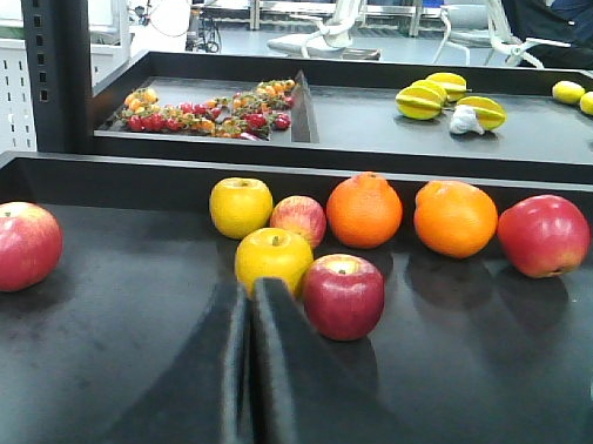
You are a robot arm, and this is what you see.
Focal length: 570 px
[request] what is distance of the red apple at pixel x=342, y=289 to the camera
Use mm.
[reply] It's 536 millimetres away.
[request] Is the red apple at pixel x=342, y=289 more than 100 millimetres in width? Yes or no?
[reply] No
